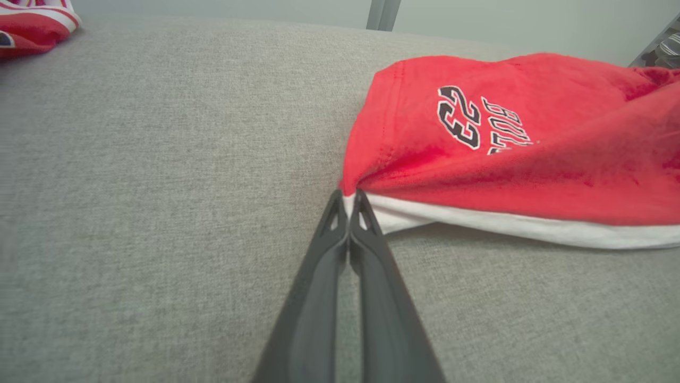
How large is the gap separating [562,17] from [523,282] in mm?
909

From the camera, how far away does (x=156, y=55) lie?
19.4cm

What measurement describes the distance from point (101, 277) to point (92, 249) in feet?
0.046

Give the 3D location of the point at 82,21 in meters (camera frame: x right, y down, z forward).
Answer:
(-0.234, -0.148, 0.222)

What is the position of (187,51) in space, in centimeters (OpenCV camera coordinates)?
(-12.1, -10.5, 20.5)

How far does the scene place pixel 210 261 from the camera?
0.110 meters

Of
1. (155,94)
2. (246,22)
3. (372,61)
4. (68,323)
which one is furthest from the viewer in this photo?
(246,22)

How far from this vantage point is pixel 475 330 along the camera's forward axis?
11.2cm

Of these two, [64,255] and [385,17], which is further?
[385,17]

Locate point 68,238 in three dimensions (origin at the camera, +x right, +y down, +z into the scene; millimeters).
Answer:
(-115, 24, 105)

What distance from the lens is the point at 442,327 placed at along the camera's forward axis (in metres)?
0.111

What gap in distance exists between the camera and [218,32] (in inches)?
9.27

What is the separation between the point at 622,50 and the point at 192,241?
1.326m

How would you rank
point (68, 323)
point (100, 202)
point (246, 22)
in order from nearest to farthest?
point (68, 323) → point (100, 202) → point (246, 22)

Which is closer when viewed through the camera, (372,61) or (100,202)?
(100,202)

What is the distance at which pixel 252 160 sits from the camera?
0.145 meters

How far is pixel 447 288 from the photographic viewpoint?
0.121 meters

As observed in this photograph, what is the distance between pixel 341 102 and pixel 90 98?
16.0cm

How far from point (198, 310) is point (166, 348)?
15 millimetres

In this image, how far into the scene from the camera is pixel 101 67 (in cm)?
17.6

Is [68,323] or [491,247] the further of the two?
[491,247]

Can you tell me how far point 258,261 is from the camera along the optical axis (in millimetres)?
113

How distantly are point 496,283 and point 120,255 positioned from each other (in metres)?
0.171
